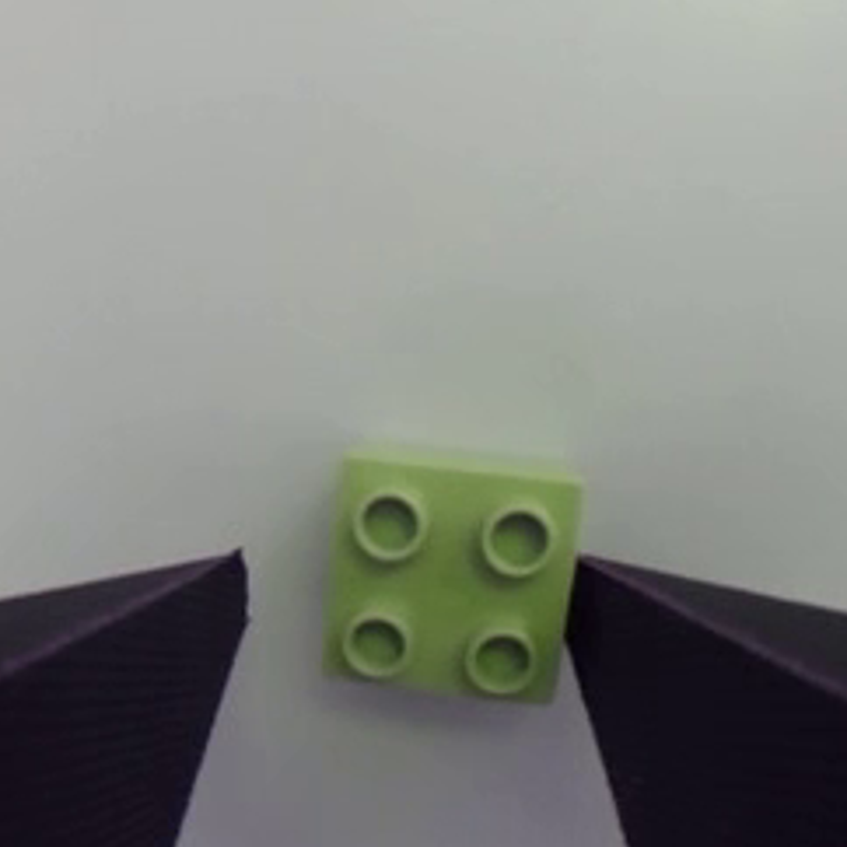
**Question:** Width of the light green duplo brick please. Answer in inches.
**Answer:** 1.2 inches

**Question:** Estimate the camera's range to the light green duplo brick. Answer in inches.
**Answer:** 4.0 inches

